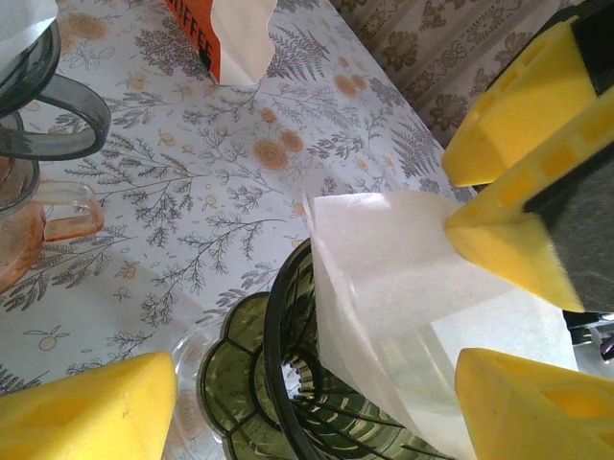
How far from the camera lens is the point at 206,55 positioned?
387 mm

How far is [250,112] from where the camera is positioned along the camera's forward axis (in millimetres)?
408

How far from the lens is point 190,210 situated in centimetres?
31.5

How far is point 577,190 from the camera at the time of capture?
3.08 inches

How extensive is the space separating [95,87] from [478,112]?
0.310 meters

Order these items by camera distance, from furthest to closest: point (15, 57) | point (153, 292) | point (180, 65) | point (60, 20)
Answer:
point (180, 65) > point (60, 20) > point (153, 292) > point (15, 57)

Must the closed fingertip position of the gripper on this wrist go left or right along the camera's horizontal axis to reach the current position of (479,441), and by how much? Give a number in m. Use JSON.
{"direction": "right", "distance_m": 0.036}

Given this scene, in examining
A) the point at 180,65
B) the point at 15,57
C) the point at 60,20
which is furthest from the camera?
the point at 180,65

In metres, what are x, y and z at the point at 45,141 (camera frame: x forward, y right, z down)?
(0.150, -0.107, -0.036)

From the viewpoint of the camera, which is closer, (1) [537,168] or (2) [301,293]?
(1) [537,168]

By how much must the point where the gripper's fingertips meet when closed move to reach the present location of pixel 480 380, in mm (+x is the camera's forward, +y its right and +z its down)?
(-12, 35, -1)

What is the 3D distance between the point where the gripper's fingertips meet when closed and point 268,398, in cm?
9.9

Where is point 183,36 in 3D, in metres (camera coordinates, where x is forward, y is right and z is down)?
(0.401, -0.137, -0.210)

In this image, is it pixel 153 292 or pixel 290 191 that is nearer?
pixel 153 292

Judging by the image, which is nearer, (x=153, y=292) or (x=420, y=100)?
(x=153, y=292)

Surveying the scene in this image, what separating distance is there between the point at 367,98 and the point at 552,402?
55.3 centimetres

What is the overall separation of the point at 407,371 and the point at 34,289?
230mm

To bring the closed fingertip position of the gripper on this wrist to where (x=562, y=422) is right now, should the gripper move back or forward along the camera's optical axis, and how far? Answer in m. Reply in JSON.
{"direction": "back", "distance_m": 0.036}

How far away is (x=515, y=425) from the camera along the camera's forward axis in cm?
6.8

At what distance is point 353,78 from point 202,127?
0.298m

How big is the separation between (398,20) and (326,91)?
260mm

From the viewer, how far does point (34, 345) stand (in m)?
0.219

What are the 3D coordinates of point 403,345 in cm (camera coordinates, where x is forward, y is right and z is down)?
(12.5, 3.1, 3.8)

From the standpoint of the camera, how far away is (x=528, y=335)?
13.1 centimetres

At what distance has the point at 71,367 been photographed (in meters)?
0.224

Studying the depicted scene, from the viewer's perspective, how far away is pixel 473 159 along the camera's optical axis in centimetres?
15.2

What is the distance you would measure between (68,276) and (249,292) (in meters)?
0.131
